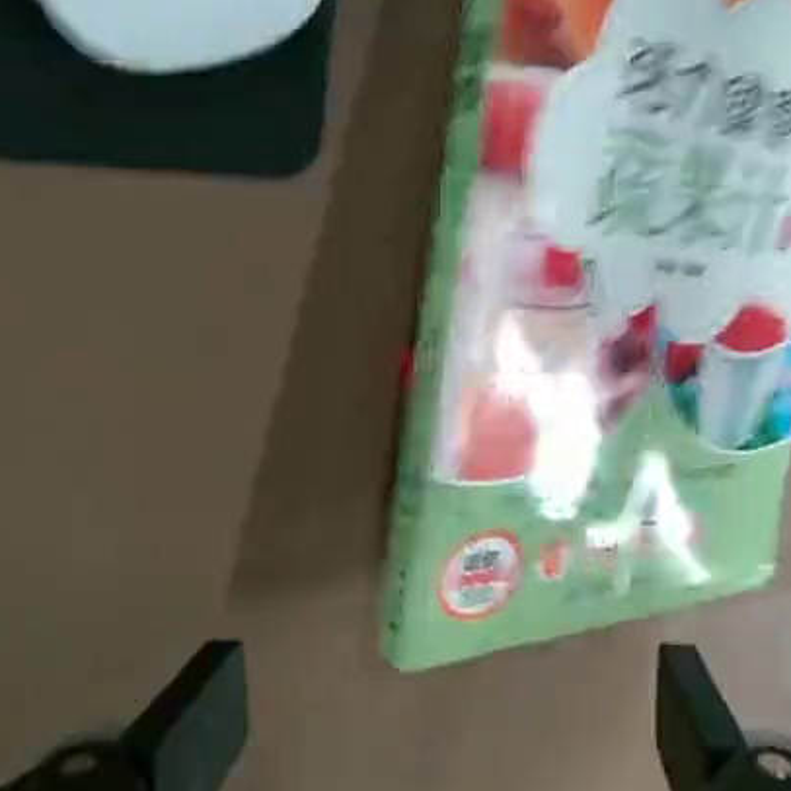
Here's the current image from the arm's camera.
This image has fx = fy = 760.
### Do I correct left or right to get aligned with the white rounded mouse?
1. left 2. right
1. left

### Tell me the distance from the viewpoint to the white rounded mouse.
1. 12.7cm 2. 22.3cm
1. 12.7cm

